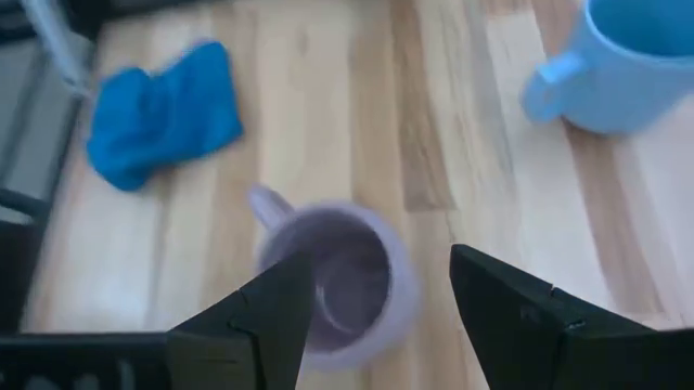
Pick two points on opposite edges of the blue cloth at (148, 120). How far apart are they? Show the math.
Actual size ~ 15.6 cm
Edge pixels: (86, 151), (231, 79)
Apparent size = sqrt((231 - 86)**2 + (151 - 79)**2) = 162 px
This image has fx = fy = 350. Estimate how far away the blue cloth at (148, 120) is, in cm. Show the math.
Depth = focal length * actual size / apparent size = 350 * 15.6 / 162 = 33.7 cm
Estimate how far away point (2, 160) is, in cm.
39.1
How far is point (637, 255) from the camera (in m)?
0.241
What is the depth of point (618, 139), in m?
0.269
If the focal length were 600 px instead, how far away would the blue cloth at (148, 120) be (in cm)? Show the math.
Depth = focal length * actual size / apparent size = 600 * 15.6 / 162 = 57.8 cm
